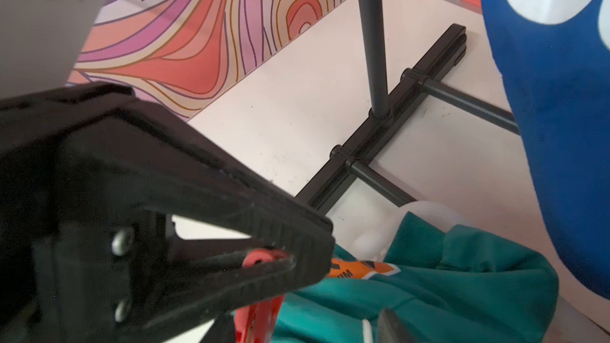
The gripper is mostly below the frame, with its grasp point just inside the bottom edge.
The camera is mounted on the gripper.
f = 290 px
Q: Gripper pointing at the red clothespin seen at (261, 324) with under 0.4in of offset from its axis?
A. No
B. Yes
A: A. No
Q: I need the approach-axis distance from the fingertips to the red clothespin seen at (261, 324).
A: 11mm
